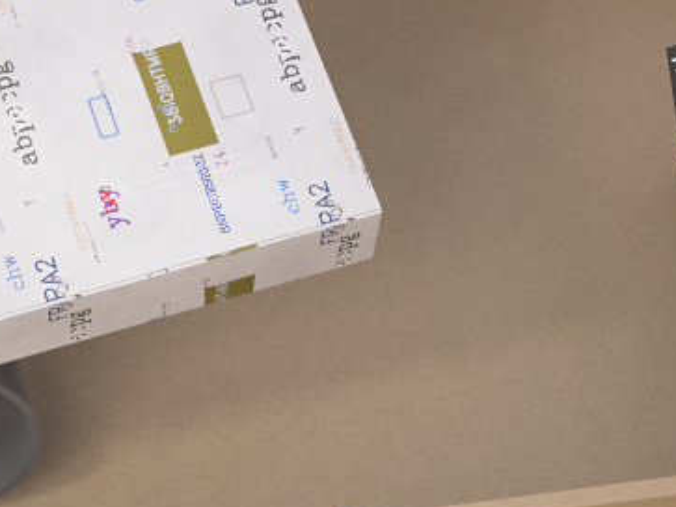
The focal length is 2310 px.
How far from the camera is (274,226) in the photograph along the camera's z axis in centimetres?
72.6

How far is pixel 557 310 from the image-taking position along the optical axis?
0.86 meters

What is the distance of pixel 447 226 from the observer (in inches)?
35.12

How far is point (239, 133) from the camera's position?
2.428ft

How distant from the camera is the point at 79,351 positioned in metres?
0.83
